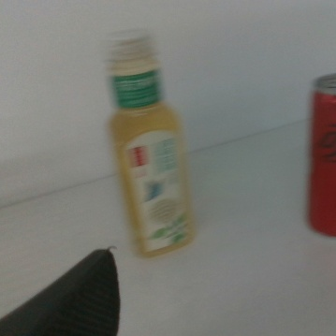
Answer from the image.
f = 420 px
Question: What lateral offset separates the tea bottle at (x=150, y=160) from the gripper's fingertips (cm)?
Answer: left: 7.6 cm

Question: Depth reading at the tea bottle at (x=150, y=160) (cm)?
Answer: approx. 36.9 cm

